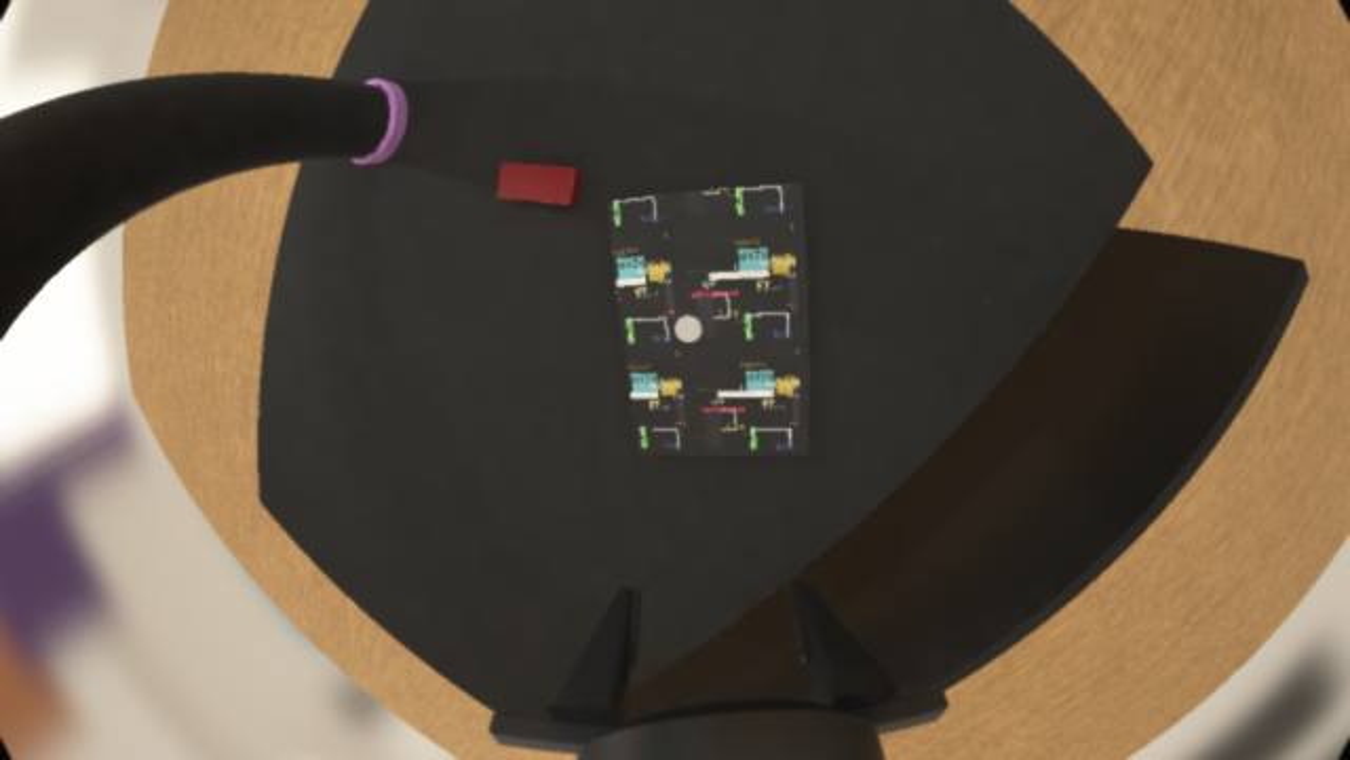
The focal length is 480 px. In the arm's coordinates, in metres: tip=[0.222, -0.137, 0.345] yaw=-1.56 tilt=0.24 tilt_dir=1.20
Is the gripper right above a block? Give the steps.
Block: at (541, 182)
Spot straight below the gripper: (761, 351)
Gap right in the picture ~ -0.176 m
Gap up in the picture ~ 0.136 m
Picture right, in the arm's axes = (cos(yaw), sin(yaw)) = (cos(-1.56), sin(-1.56)) = (0.011, -1.000)
Picture up, in the arm's axes = (-sin(yaw), cos(yaw)) = (1.000, 0.011)
Move = gap right * picture right + gap up * picture up = -0.176 * (0.011, -1.000) + 0.136 * (1.000, 0.011) = (0.134, 0.177) m
Goal = tip + move = (0.222, -0.137) + (0.134, 0.177) = (0.356, 0.040) m
Length of the move = sqrt(0.134**2 + 0.177**2) = 0.222 m
Lined up (within 0.02 m)? 0.222 >= 0.02, so no
